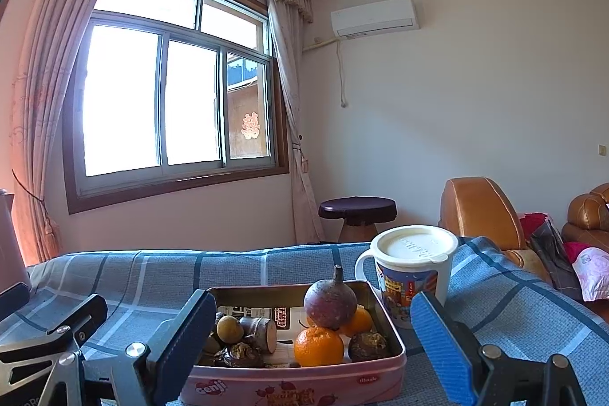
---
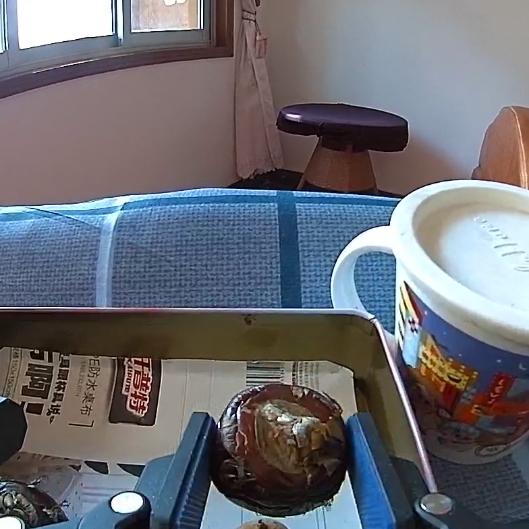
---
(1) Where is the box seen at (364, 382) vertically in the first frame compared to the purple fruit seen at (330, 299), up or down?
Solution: Down
